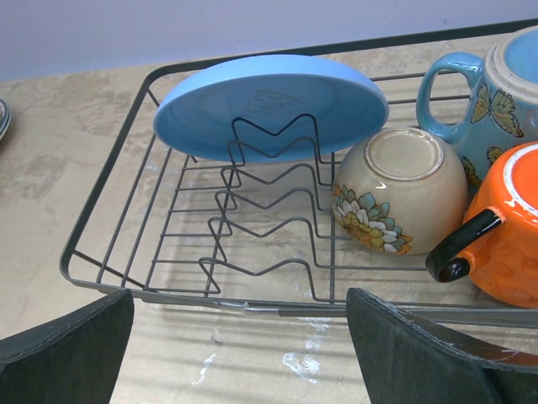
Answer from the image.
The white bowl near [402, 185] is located 0.18m from the end effector's fingertips.
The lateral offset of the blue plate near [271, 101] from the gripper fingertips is 0.03m right.
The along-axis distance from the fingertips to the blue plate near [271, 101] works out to 0.22m.
